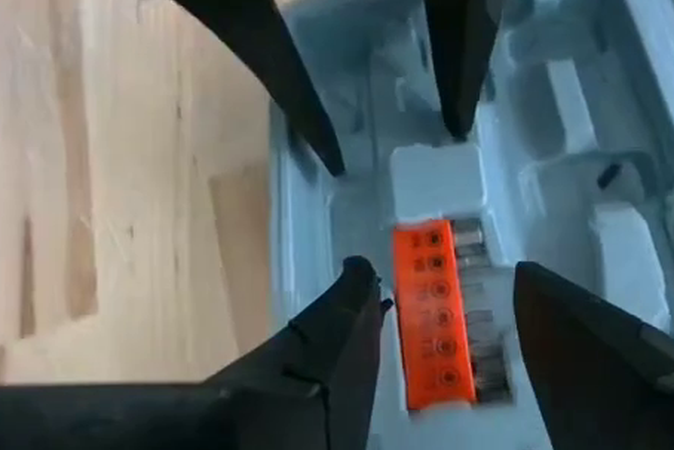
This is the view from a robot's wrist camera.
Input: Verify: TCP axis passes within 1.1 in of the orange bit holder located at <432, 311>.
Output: yes
